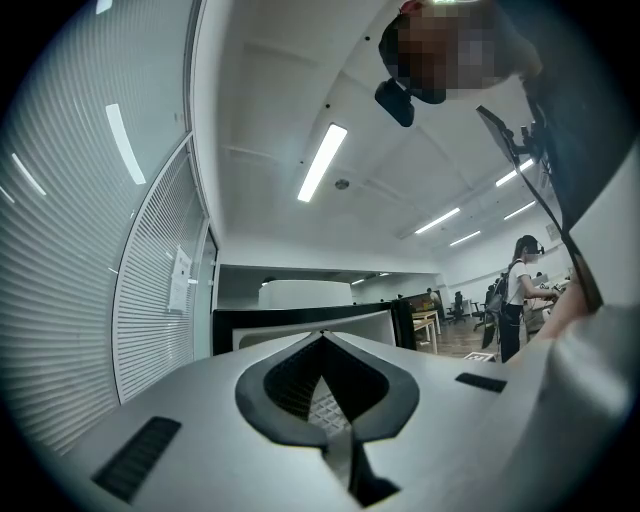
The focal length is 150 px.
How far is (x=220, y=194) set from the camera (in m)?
1.869

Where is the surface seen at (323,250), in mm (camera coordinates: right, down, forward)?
(77, -201, 3315)

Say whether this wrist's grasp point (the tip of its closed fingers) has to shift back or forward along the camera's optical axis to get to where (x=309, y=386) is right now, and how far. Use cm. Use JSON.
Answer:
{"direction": "back", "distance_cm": 2.3}

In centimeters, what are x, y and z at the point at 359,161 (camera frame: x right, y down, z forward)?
(69.3, -172.9, 234.9)

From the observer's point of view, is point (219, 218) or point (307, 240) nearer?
point (219, 218)

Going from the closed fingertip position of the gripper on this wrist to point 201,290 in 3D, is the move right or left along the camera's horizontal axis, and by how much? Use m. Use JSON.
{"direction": "left", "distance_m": 1.613}

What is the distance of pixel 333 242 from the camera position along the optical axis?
3.502 meters

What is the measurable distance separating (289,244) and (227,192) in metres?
1.510

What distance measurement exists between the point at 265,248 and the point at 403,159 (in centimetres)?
307.8

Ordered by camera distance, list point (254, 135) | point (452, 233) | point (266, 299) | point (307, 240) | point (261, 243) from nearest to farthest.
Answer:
point (266, 299)
point (254, 135)
point (261, 243)
point (307, 240)
point (452, 233)

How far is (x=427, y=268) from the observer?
4.648 m

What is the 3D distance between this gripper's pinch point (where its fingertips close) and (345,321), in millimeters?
174

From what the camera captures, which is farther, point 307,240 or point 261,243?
point 307,240

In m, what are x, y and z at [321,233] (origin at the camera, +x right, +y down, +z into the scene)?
(0.034, -0.604, 3.459)

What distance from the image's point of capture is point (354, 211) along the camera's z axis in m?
3.518

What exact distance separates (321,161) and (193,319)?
222.2cm

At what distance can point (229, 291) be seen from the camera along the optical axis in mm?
2962

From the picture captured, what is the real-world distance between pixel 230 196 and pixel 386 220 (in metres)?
3.766

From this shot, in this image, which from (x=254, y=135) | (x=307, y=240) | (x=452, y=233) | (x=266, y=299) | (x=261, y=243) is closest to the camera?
(x=266, y=299)

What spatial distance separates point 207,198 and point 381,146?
265.0cm

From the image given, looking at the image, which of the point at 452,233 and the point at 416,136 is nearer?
the point at 416,136

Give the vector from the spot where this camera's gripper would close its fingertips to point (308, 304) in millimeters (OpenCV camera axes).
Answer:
(-31, 36, 182)

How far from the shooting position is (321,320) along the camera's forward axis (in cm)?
23.5

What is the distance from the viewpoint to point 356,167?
2460 mm

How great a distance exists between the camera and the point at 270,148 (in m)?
1.968

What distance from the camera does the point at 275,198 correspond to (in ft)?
9.392

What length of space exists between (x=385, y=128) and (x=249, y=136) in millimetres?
2033
